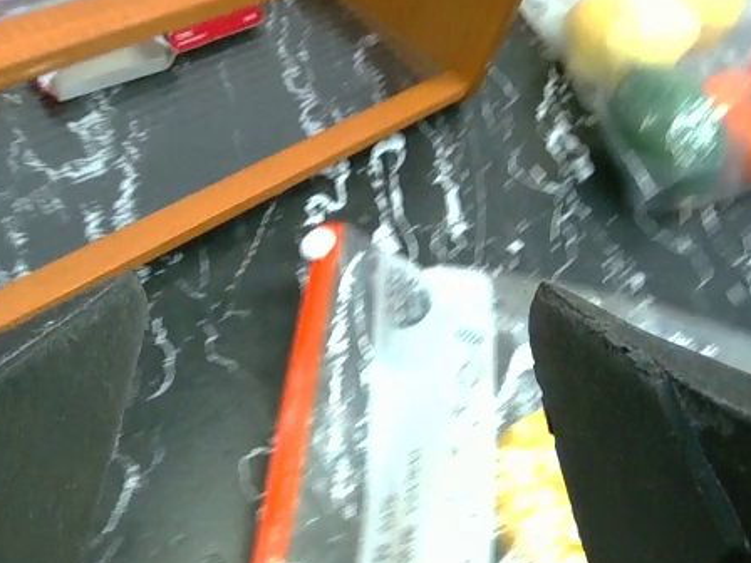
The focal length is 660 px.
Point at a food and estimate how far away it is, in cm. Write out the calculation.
Pixel: (629, 24)
Opposite edges: (568, 52), (688, 5)
Apparent size = √((688 − 568)² + (52 − 5)²) = 129 px
Physical size ≈ 8.9 cm
Depth = focal length × physical size ÷ apparent size = 660 × 8.9 ÷ 129 = 45.5 cm
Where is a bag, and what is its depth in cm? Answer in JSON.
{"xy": [718, 66], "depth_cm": 45.5}
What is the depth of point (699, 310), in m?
0.39
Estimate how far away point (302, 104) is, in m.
0.42
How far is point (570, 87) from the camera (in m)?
0.49
